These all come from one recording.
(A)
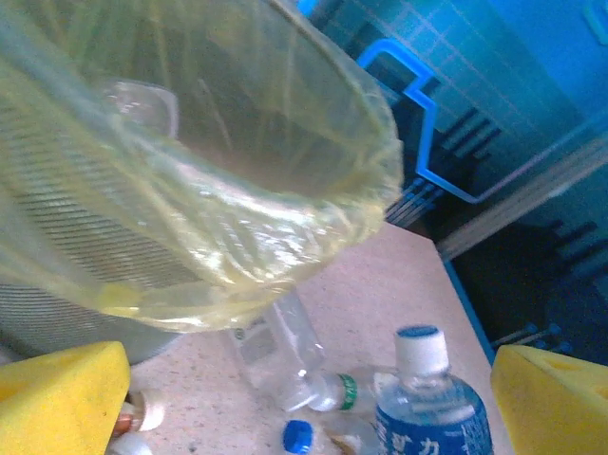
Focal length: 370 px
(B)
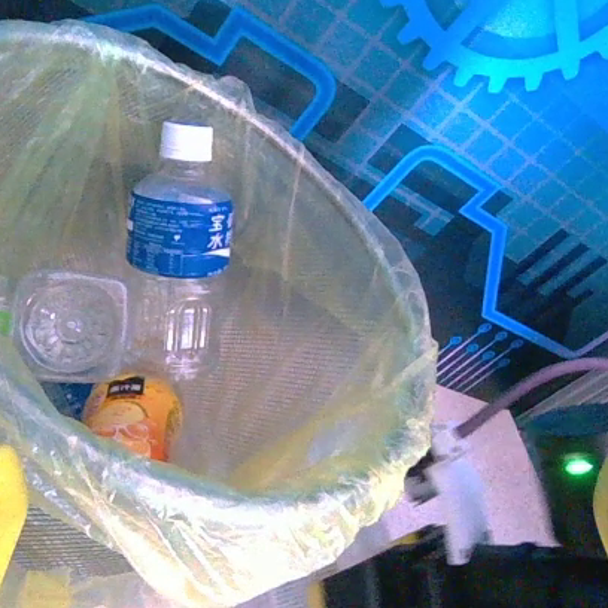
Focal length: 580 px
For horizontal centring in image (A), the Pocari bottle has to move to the left.
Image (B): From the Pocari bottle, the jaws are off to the right as seen in the photo.
